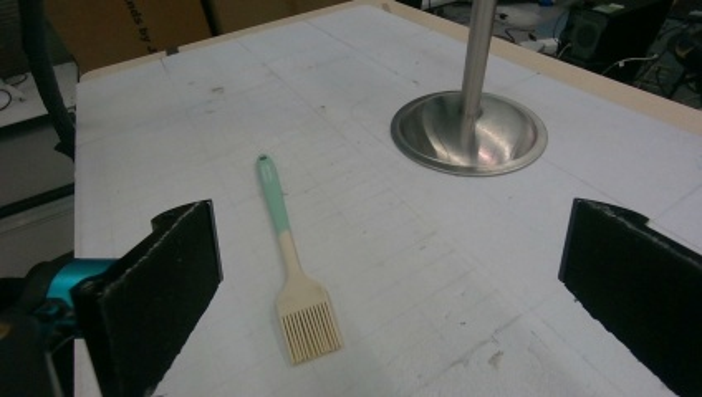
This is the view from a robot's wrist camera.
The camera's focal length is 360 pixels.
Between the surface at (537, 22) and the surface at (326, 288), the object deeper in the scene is the surface at (537, 22).
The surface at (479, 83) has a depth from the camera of 12.6 inches.
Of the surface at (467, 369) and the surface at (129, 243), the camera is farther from the surface at (129, 243).
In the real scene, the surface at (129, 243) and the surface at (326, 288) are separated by 6.5 inches, point to point.
